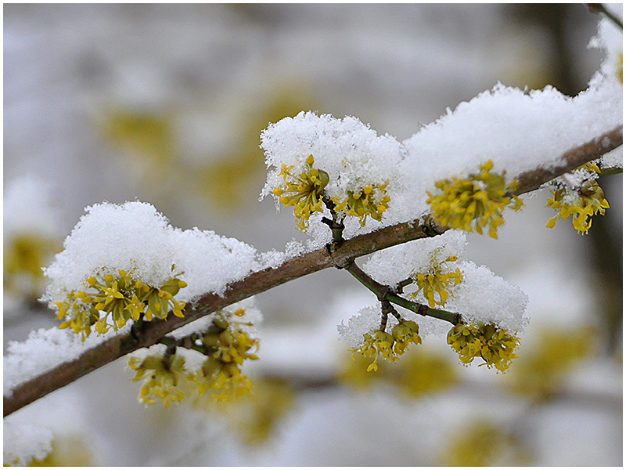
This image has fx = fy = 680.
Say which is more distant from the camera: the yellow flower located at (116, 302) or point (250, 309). The farther one is point (250, 309).
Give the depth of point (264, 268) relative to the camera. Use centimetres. 15 centimetres from the camera.
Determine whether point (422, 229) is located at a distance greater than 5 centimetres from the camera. Yes.
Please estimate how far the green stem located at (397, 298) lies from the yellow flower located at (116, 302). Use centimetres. ~6 centimetres
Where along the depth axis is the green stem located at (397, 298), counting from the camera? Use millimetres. It's 148 millimetres away.
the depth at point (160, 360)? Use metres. It's roughly 0.17 metres from the lens.
